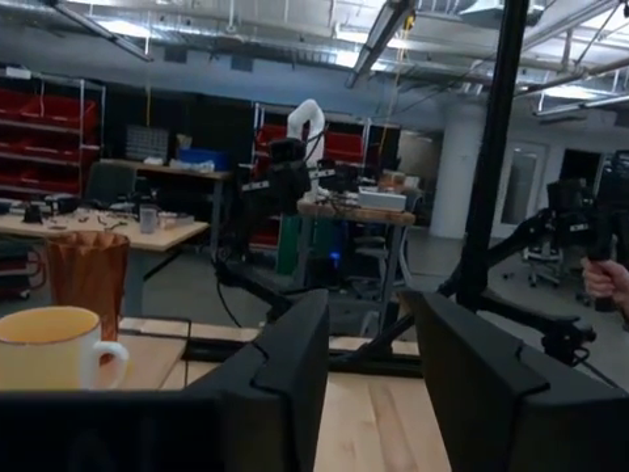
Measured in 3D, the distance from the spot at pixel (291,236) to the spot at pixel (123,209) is 1.37 meters.
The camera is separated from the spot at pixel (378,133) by 4.60 meters.
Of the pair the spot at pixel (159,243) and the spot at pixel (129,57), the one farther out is the spot at pixel (129,57).
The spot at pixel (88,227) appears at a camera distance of 2.30 meters.
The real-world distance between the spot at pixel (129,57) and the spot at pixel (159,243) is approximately 3.70 meters.
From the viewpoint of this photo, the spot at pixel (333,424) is 0.71 meters away.
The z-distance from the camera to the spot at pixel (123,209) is 2.89 meters.
